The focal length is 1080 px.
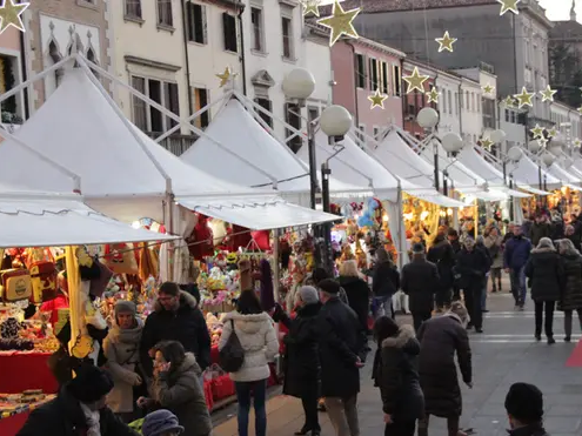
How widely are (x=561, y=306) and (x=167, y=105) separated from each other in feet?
48.4

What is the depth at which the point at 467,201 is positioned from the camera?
1167 inches

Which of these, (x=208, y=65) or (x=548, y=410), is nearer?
(x=548, y=410)

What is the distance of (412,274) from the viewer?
15.5 m

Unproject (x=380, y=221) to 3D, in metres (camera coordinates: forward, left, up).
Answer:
(23.62, -1.95, -0.08)

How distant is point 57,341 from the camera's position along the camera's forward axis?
11.0 m

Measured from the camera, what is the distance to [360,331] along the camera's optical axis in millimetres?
9997

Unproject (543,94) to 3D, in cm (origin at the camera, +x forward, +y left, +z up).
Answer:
(3597, -836, 409)

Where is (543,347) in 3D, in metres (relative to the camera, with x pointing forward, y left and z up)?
(16.12, -3.75, -1.92)

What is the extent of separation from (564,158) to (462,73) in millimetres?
9562

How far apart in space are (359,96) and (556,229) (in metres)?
13.8

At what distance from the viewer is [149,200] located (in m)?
10.8

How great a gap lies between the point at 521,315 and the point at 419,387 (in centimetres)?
1218

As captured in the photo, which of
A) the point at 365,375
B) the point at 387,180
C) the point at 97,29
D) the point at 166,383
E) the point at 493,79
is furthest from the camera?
the point at 493,79

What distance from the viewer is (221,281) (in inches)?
587

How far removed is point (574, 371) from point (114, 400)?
272 inches

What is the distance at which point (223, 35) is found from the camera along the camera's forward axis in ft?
103

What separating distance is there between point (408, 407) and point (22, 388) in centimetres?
435

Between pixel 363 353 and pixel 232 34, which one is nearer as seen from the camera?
pixel 363 353

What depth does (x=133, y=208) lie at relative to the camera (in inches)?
423

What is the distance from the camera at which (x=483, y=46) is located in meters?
67.0

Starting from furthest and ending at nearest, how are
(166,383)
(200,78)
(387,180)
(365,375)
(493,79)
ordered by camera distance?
(493,79), (200,78), (387,180), (365,375), (166,383)

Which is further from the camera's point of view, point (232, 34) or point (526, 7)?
point (526, 7)
